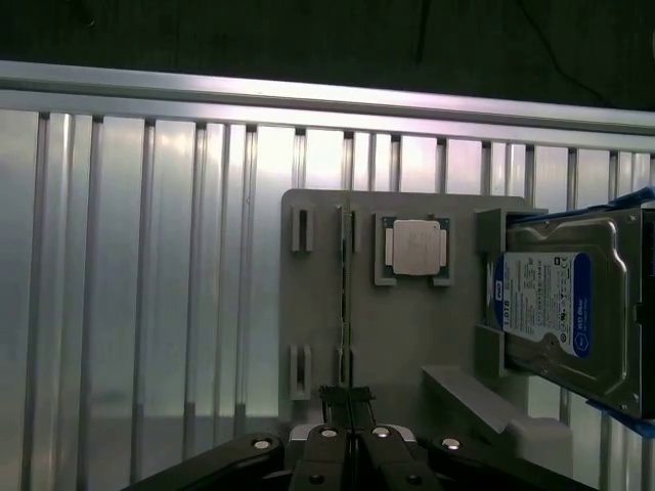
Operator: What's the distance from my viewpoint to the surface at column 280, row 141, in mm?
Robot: In camera coordinates, the surface at column 280, row 141 has a depth of 328mm.
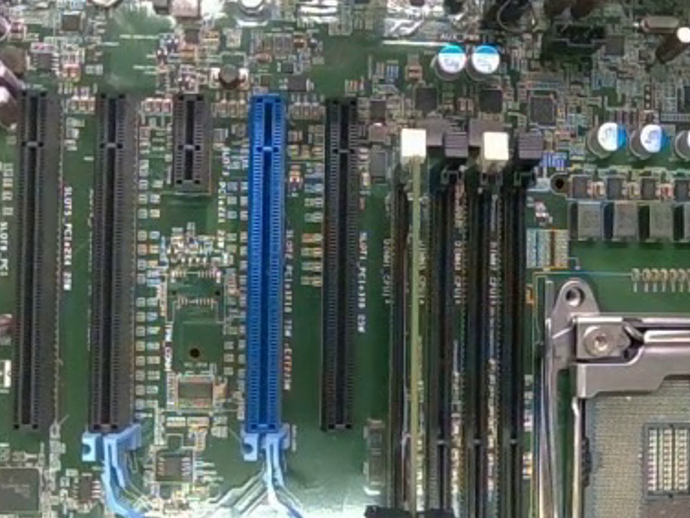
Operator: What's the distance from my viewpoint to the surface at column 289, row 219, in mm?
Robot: In camera coordinates, the surface at column 289, row 219 has a depth of 205mm.
